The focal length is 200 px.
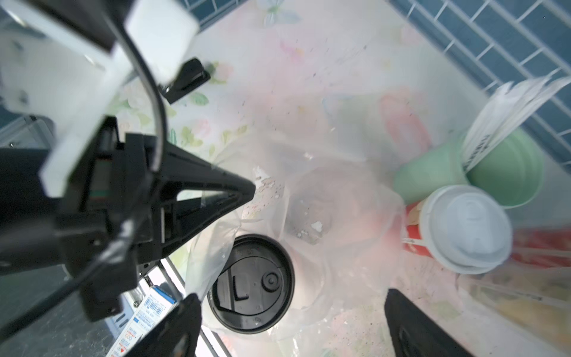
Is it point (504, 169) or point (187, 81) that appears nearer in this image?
point (504, 169)

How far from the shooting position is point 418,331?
7.0 cm

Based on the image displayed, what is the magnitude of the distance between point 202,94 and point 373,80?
15.13 inches

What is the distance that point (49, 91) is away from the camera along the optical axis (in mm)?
76

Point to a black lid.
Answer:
(250,284)

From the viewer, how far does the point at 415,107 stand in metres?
0.45

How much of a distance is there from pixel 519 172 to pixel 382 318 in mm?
294

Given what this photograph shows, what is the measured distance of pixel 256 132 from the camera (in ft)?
1.40

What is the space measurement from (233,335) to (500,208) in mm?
417

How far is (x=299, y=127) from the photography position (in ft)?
1.41

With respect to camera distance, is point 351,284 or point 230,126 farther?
point 230,126

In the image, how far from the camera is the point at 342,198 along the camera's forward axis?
40.2 centimetres

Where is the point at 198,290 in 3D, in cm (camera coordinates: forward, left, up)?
(18.1, 8.1, -8.8)

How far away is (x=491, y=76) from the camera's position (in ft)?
1.47

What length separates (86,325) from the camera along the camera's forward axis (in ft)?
1.13

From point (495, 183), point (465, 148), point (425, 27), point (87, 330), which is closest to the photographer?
point (465, 148)

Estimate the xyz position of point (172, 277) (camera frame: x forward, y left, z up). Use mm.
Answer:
(364, 210, -157)

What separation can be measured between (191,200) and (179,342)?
8.5 cm
